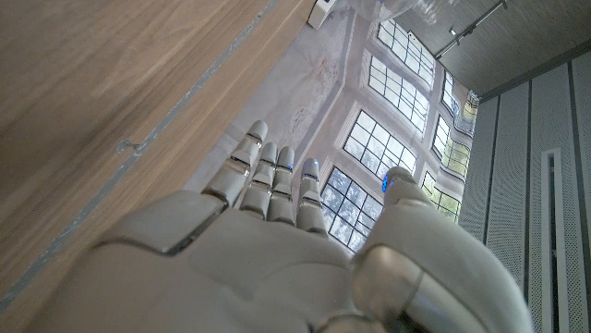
Need depth of the surface at (190, 94) from the camera. -> approximately 26.5 cm
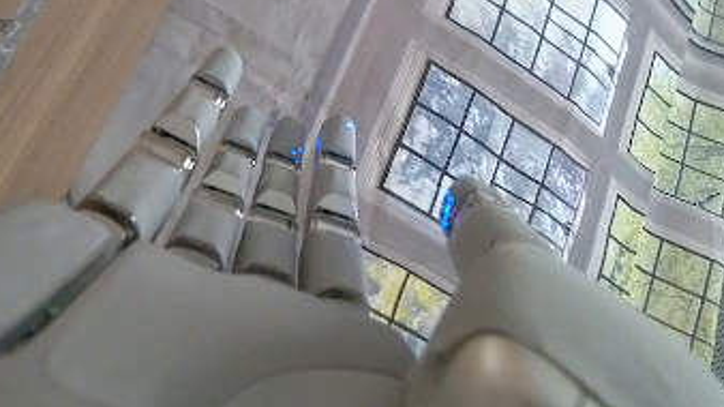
Need depth of the surface at (519, 196) from the camera. -> approximately 63.8 cm
